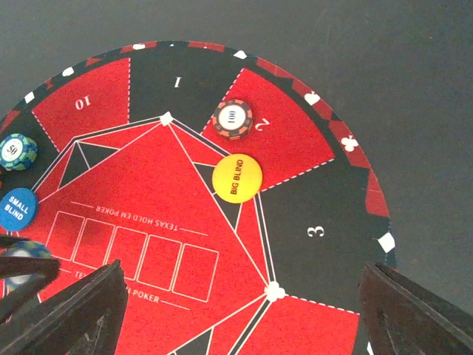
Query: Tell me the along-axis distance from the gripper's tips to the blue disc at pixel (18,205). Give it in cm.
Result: 19.5
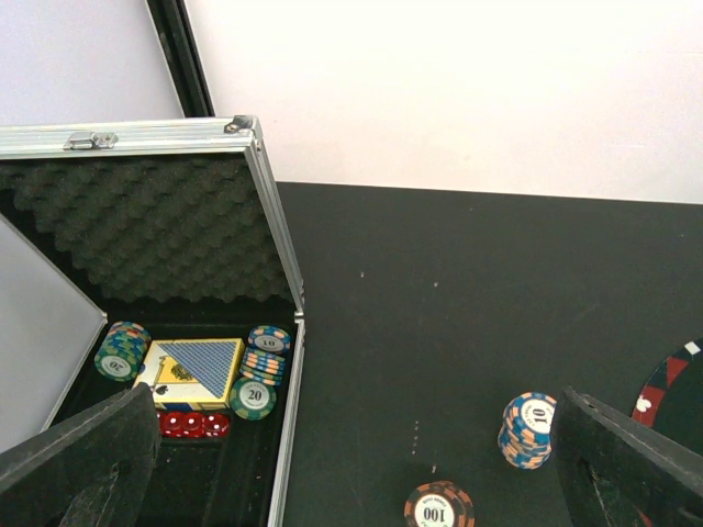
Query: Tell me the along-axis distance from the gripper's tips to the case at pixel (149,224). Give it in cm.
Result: 24.0
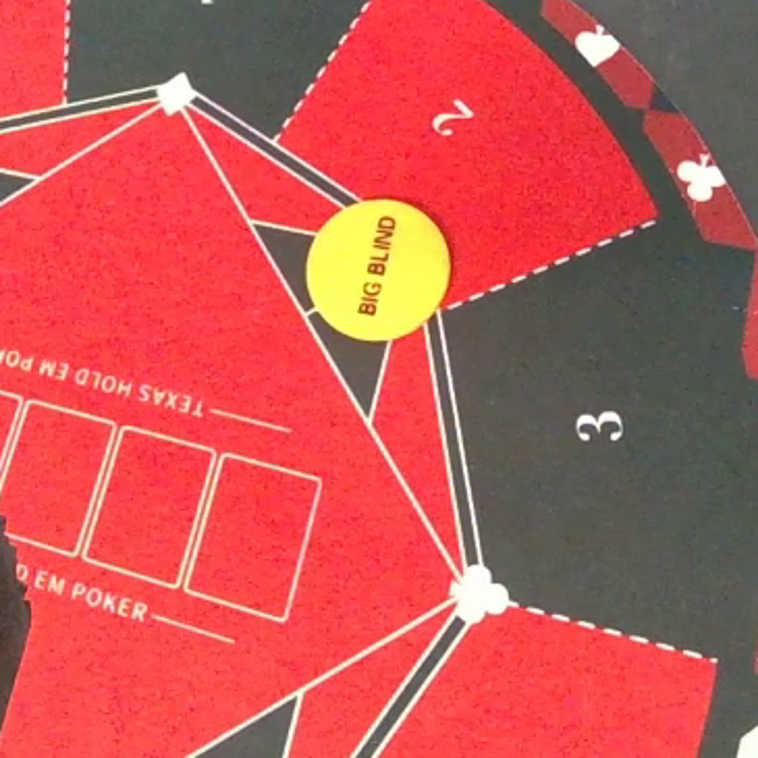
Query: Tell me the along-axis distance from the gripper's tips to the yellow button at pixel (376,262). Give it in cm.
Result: 17.9
